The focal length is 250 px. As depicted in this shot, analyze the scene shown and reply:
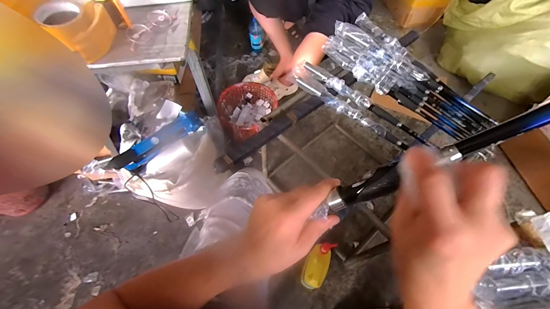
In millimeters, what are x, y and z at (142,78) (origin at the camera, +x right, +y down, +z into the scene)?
(-673, -387, 1264)

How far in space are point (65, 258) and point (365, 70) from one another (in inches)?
55.75

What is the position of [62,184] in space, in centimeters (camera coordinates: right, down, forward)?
(-100.2, 14.1, 117.5)

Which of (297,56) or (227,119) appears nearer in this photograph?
(297,56)

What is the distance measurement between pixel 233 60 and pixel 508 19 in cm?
155.2

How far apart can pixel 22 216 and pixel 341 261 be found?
143.8cm

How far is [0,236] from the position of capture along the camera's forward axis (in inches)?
42.18

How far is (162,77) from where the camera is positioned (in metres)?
1.314

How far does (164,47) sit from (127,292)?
46.7 centimetres

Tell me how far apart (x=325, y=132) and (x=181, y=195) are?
0.854 meters

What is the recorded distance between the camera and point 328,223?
0.286 metres

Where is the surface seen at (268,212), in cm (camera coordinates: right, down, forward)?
(-0.7, 6.6, 28.2)

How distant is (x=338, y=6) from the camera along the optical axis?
106.0cm

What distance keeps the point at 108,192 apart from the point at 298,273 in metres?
0.962

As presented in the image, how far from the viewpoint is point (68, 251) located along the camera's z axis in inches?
41.77

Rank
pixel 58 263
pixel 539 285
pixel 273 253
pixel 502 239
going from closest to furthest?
pixel 502 239 < pixel 273 253 < pixel 539 285 < pixel 58 263

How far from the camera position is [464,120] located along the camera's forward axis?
78.6 centimetres

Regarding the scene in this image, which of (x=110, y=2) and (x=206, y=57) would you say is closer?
(x=110, y=2)

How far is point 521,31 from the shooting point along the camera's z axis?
4.285 ft

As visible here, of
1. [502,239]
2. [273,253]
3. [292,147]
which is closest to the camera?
[502,239]

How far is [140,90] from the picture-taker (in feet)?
3.836

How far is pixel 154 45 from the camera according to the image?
556 millimetres

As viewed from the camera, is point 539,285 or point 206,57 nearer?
point 539,285
